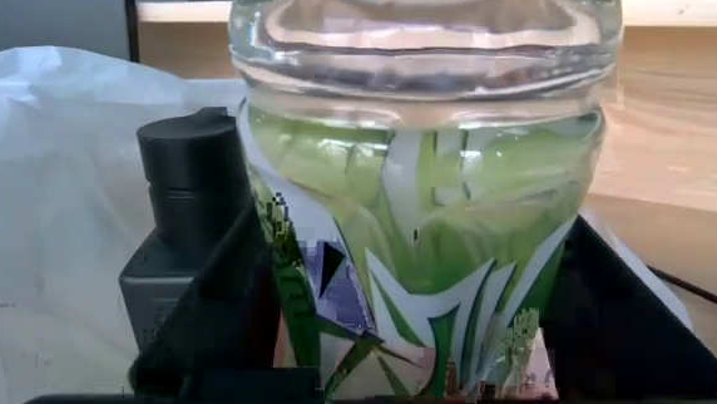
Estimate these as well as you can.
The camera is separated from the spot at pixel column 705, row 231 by 39 cm.
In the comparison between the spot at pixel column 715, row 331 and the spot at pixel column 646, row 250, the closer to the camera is the spot at pixel column 715, row 331.
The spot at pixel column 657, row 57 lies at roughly 47 cm from the camera.
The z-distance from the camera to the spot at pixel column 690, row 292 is 33 cm.
